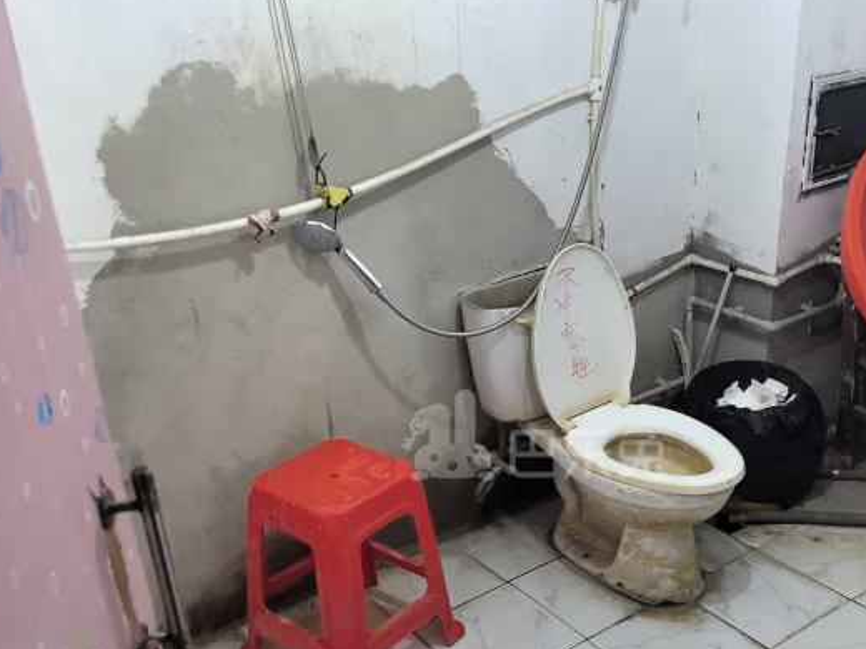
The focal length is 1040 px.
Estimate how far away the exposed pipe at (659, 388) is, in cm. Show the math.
Endpoints: (631, 402), (687, 378)
True span ~ 19.2 cm
Span in the image = sqrt((687 - 631)**2 + (402 - 378)**2) = 61 px
Depth = focal length * true span / span in the image = 1040 * 19.2 / 61 = 327.3 cm
